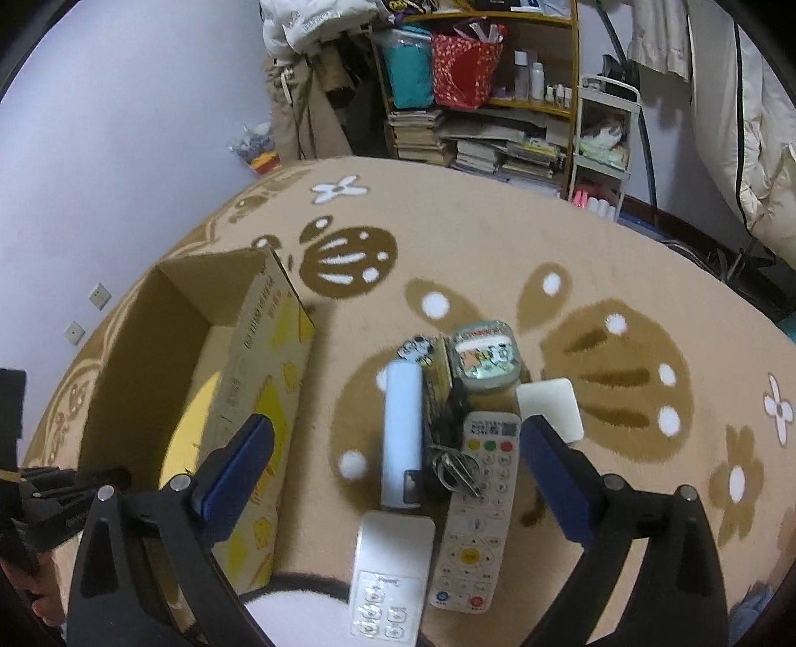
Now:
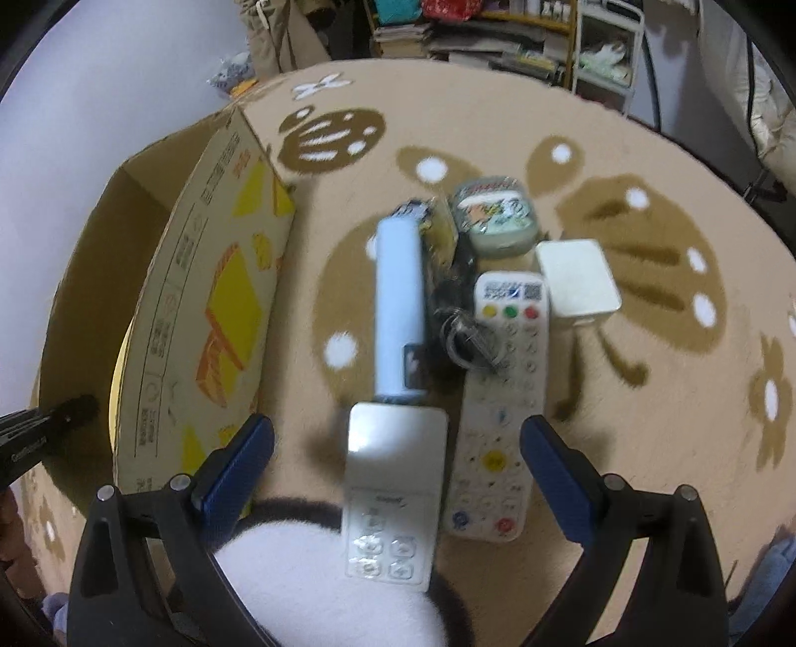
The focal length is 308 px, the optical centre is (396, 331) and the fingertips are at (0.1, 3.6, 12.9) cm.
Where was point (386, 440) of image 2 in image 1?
[387, 539]
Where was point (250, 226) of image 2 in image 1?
[281, 357]
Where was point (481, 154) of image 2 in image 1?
[479, 289]
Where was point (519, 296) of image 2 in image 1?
[497, 433]
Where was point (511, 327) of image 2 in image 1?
[489, 458]
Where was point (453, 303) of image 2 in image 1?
[445, 438]
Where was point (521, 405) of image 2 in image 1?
[493, 517]
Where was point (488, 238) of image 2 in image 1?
[478, 381]
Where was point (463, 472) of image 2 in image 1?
[445, 563]
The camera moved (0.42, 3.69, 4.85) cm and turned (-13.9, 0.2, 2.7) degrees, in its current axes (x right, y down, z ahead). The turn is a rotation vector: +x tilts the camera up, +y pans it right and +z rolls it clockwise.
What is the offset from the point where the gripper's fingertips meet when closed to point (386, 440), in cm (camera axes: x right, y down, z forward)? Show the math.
In image 1: (387, 539)
Lens distortion: too large to triangulate
Depth by eye ~ 14.4 cm
Right of the camera ~ -0.5 cm
Down from the camera ~ 5.4 cm
From the fingertips = (right, down, depth) - fingertips = (-0.5, 5.4, 14.4) - (0.1, 3.6, 12.9) = (-0.6, 1.8, 1.5) cm
Between the fingers? no
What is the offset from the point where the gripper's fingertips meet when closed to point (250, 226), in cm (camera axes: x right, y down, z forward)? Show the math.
In image 1: (281, 357)
Lens distortion: too large to triangulate
Depth by eye ~ 17.2 cm
Right of the camera ~ -9.2 cm
Down from the camera ~ -6.6 cm
From the fingertips = (right, down, depth) - fingertips = (-9.2, -6.6, 17.2) - (0.1, 3.6, 12.9) = (-9.3, -10.2, 4.3) cm
Between the fingers? no
